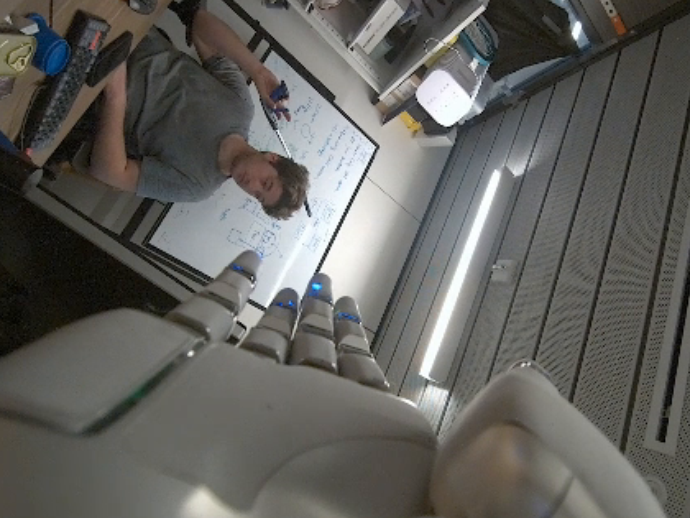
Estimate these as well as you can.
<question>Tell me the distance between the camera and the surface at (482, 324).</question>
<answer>1.57 meters</answer>
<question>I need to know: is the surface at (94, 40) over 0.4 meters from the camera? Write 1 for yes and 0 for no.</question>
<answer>1</answer>
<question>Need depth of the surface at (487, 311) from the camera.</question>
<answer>1.58 meters</answer>
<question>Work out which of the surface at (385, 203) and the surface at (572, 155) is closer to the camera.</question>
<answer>the surface at (572, 155)</answer>
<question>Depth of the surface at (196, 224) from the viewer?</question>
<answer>1.63 meters</answer>
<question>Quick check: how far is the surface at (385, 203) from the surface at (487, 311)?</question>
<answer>0.95 meters</answer>
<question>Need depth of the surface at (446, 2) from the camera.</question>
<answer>1.65 meters</answer>
